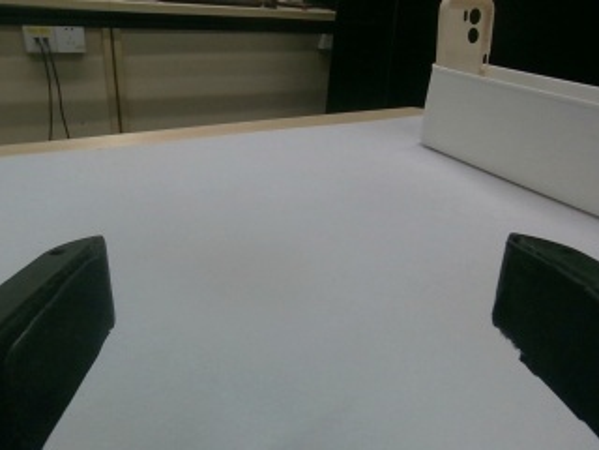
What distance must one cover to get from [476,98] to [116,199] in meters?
0.375

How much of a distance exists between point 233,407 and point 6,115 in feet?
4.637

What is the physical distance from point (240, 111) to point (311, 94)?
15.14 inches

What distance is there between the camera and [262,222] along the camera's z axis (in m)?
0.318

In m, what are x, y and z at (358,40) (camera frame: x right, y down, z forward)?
(0.199, -0.632, 1.413)

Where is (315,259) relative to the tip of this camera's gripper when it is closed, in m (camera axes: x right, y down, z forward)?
(0.011, 0.016, 0.171)

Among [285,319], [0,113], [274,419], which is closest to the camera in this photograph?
[274,419]

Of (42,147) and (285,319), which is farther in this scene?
(42,147)

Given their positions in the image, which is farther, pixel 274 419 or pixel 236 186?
pixel 236 186

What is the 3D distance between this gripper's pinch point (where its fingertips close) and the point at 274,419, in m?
0.100

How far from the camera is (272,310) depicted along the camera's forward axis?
9.27 inches

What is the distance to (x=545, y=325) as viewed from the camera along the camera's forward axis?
8.2cm

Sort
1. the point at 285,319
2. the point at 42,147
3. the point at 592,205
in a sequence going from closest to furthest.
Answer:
the point at 285,319 → the point at 592,205 → the point at 42,147

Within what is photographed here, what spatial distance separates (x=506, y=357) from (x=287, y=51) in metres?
1.717

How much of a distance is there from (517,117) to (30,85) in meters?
1.350

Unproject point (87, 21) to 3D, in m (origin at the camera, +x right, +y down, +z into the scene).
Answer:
(-0.513, -0.491, 0.933)

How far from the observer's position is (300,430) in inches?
6.85

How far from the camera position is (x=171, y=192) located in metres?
0.337

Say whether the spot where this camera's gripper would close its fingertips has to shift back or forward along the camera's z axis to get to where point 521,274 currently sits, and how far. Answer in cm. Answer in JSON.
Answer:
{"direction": "back", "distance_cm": 2.6}

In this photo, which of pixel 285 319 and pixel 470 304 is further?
pixel 470 304

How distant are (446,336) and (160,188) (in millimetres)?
246

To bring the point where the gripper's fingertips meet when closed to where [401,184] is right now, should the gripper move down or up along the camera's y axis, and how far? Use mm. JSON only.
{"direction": "up", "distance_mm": 47}

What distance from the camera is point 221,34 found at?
4.993 ft

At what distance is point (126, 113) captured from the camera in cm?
144.4

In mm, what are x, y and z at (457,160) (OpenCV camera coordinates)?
(181, -75, 486)

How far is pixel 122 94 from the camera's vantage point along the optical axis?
1.400m

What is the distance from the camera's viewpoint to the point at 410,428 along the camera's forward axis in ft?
0.601
